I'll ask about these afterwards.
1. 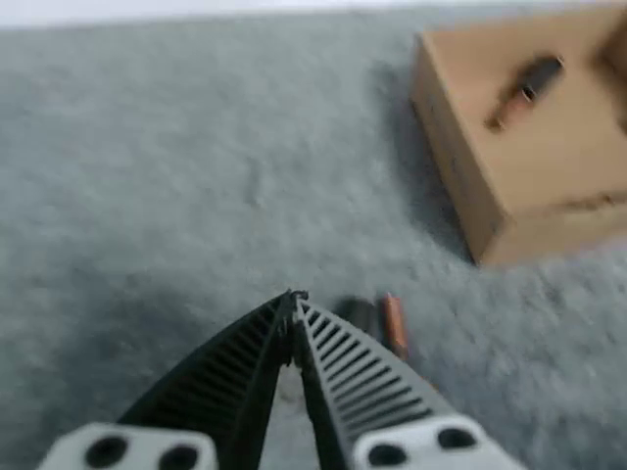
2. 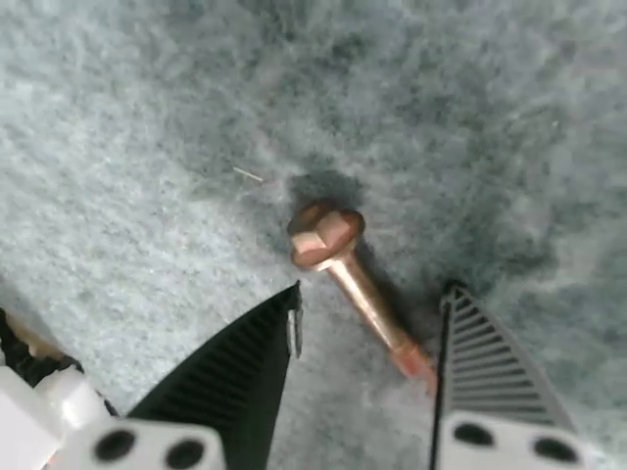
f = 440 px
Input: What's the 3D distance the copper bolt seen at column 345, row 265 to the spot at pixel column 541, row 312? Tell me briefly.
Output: About 4.5 centimeters.
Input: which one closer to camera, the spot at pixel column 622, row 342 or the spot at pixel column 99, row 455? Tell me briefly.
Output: Going with the spot at pixel column 99, row 455.
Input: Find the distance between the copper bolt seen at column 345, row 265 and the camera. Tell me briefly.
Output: 10.5 centimeters or so.
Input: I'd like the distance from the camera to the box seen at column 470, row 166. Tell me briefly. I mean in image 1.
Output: 22.4 centimeters.
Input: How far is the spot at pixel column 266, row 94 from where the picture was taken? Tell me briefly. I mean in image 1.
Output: Around 33.6 centimeters.
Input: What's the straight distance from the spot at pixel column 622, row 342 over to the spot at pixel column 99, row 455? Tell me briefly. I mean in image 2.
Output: roughly 10.5 centimeters
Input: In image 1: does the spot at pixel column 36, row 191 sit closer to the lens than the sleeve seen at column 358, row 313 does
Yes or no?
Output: no
